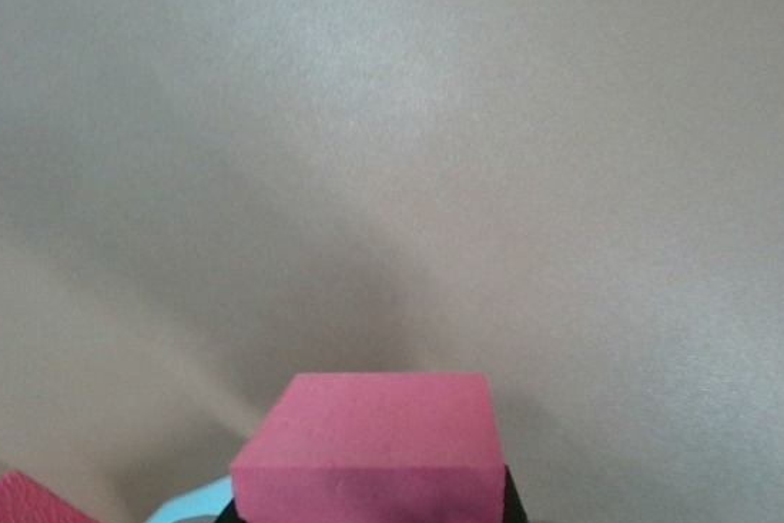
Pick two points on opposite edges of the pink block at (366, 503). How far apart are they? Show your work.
Actual size ≈ 5.9 cm
Opposite edges: (237, 503), (502, 503)
Apparent size = 502 − 237 = 265 px
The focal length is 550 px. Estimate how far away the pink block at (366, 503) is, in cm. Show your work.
Distance from the camera = focal length × actual size ÷ apparent size = 550 × 5.9 ÷ 265 = 12.2 cm
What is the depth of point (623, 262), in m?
0.222
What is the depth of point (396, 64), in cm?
21.9
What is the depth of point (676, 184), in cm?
21.6
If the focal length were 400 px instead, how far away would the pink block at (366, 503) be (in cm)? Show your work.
Distance from the camera = focal length × actual size ÷ apparent size = 400 × 5.9 ÷ 265 = 8.9 cm
